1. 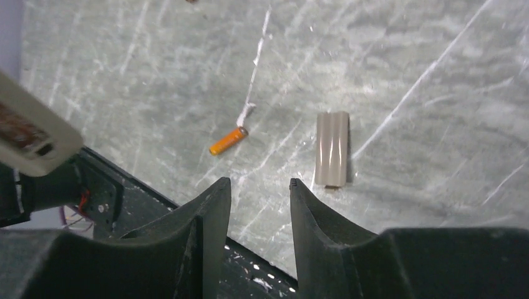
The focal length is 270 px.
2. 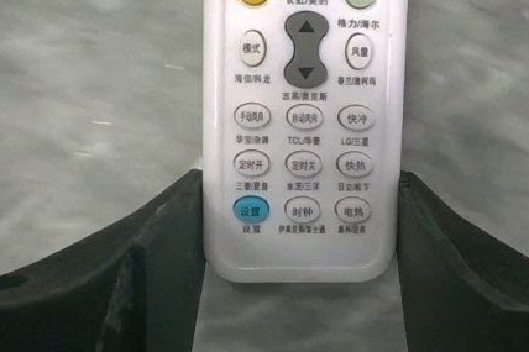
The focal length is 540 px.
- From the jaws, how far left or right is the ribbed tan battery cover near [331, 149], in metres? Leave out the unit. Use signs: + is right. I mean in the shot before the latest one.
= +0.053
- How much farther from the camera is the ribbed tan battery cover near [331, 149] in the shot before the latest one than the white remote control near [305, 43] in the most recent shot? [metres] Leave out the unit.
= 0.077
